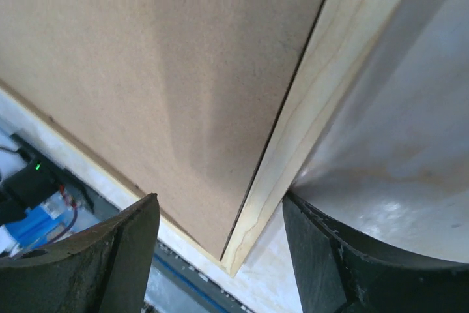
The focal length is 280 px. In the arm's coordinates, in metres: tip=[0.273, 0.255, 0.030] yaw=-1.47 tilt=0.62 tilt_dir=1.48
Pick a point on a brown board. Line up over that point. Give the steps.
Brown board: at (159, 76)
Going straight down, the gripper lands at: (240, 177)
Error right in the picture ≈ -0.050 m
Error up in the picture ≈ 0.047 m
Picture right, in the arm's axes = (cos(yaw), sin(yaw)) = (cos(-1.47), sin(-1.47)) = (0.101, -0.995)
Picture up, in the arm's axes = (-sin(yaw), cos(yaw)) = (0.995, 0.101)
Move = error right × picture right + error up × picture up = -0.050 × (0.101, -0.995) + 0.047 × (0.995, 0.101) = (0.042, 0.054) m
Target = tip + move = (0.273, 0.255) + (0.042, 0.054) = (0.315, 0.309) m
Length of the move = √(0.042² + 0.054²) = 0.068 m
Lined up already (within 0.02 m)? 0.068 ≥ 0.02, so no
